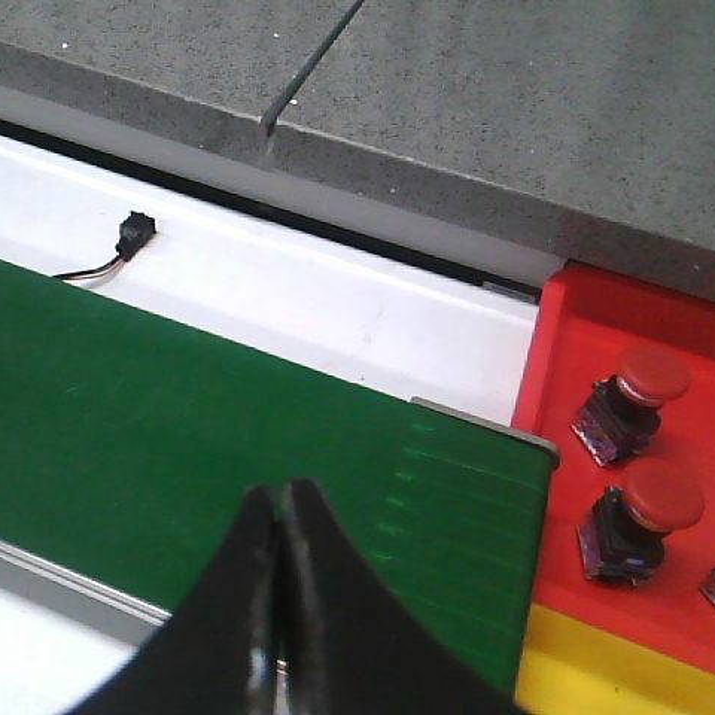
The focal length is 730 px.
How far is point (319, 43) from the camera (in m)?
0.572
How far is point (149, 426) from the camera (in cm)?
37.0
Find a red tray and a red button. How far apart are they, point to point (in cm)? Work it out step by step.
Red tray: at (595, 312), depth ~ 51.2 cm
Red button: at (663, 498), depth ~ 34.7 cm
Offset across the image ~ 10.2 cm
Depth offset = 51.2 - 34.7 = 16.5 cm
Distance = sqrt(offset across the image**2 + depth offset**2) = sqrt(10.2**2 + 16.5**2) = 19.4 cm
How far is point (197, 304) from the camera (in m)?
0.516
